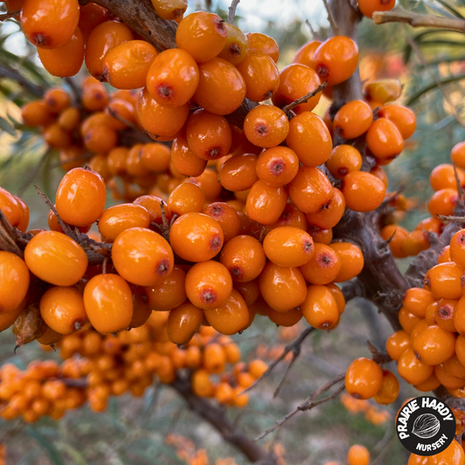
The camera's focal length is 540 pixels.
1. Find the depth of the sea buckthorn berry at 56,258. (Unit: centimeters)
That's 8.5 centimeters.
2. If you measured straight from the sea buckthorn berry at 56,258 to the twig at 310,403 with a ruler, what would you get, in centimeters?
Somewhere around 6.3 centimeters.
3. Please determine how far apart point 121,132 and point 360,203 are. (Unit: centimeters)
My estimate is 8.7 centimeters.
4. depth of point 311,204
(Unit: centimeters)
9.7 centimeters or so.
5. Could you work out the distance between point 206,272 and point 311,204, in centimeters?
Approximately 2.3 centimeters.
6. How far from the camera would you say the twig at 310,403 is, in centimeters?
Roughly 11.6 centimeters.
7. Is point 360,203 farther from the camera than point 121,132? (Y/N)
N.
